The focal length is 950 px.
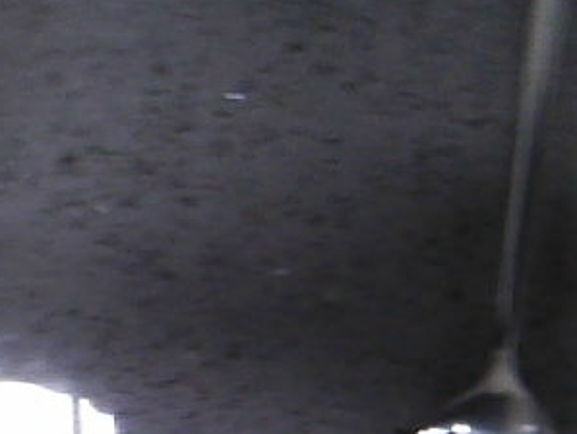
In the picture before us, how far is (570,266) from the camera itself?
9.34 inches

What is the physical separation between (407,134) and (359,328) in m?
0.048

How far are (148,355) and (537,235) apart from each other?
0.324ft

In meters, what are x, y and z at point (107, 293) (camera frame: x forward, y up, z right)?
(0.223, -0.018, -0.043)

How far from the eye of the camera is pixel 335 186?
0.230 meters

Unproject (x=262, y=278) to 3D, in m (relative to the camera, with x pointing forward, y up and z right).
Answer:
(0.227, -0.015, -0.006)

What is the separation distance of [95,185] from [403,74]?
78mm

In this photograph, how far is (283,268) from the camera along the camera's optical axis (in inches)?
8.98

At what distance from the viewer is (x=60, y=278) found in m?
0.221

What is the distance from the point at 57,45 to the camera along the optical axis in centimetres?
22.1

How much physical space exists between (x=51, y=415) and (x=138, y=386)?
22 millimetres

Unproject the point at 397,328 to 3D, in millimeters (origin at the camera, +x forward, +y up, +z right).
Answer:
(232, -27, 27)

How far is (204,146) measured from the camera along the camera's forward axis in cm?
22.6

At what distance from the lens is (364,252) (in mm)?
231

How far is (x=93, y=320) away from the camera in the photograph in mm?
222

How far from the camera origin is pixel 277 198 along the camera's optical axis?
0.228 meters

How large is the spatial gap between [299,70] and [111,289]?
6.8 centimetres

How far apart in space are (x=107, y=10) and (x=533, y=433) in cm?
14.4
